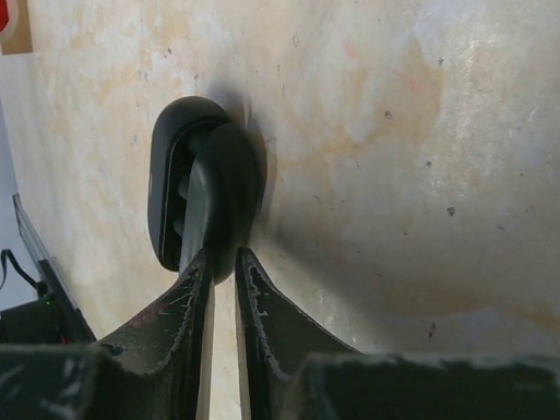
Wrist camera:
Tell me which of point 403,92 and point 299,154 is more distant from the lens.
Point 299,154

How much distance separates the camera from point 96,300?
0.391 m

Depth reading at point 536,216?
0.084 m

In terms of distance from the camera, does point 229,67 exceed point 112,163?
No

